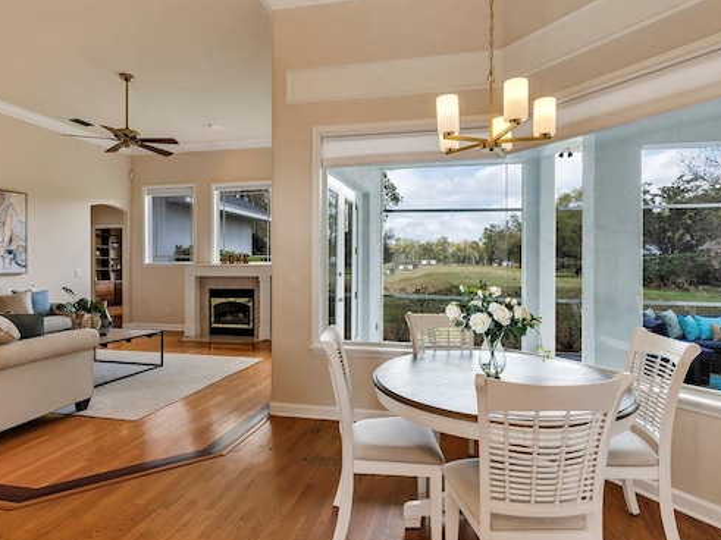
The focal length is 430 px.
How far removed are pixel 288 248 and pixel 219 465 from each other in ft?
5.52

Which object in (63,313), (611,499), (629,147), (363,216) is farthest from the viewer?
(63,313)

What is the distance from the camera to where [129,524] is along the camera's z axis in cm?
214

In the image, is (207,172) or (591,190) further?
(207,172)

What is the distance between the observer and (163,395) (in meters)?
4.15

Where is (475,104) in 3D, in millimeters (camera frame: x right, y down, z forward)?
(866, -1247, 3206)

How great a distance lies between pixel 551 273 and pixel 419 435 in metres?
2.13

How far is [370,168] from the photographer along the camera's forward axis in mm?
3805

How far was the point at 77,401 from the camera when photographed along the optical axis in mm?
3573

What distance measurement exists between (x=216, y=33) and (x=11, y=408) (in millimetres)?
3551

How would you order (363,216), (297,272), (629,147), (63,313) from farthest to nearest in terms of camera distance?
(63,313), (363,216), (297,272), (629,147)

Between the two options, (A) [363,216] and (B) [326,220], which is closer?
(B) [326,220]

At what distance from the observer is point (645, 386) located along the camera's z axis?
2114 millimetres

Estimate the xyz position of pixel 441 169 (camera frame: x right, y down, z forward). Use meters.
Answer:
(0.75, -0.93, 3.95)

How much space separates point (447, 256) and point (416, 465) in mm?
2629

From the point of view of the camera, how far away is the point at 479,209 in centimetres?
407

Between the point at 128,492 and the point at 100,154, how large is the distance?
6.79 meters

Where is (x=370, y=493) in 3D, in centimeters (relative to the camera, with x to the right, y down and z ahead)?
(6, 126, 244)

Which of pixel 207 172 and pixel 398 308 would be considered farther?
pixel 207 172

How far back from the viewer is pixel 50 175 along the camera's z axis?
6639mm

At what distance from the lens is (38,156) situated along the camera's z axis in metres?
6.45

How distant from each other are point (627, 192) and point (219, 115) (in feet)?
18.0

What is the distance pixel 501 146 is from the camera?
2226 millimetres
